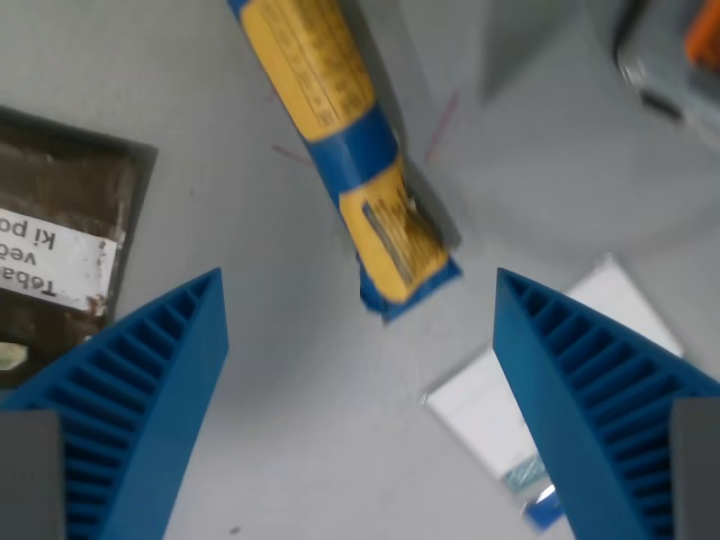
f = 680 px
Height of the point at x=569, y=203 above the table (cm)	0.0
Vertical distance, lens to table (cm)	27.3
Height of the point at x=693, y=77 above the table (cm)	2.3
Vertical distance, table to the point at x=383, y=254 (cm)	3.1
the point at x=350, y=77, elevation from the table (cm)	3.1
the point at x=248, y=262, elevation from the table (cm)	0.0
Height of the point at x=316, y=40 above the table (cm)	3.4
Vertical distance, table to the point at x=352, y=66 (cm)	2.9
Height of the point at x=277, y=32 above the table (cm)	3.1
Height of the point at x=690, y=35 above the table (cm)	2.3
